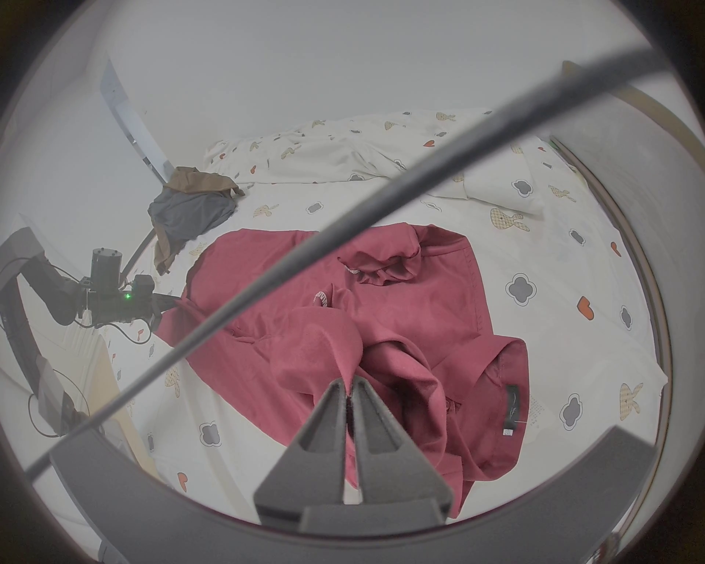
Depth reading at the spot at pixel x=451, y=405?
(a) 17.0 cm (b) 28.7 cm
a
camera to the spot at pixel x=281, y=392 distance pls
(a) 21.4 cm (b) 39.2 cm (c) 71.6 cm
a
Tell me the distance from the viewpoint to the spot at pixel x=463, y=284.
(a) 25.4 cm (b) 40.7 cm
a
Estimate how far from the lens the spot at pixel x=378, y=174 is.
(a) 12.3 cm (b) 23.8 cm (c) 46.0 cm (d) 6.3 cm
c
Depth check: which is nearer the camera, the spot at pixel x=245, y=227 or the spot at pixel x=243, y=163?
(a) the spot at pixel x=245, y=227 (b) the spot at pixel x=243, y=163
a
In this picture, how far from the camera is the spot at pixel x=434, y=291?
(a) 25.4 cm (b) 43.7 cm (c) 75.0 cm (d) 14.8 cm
a
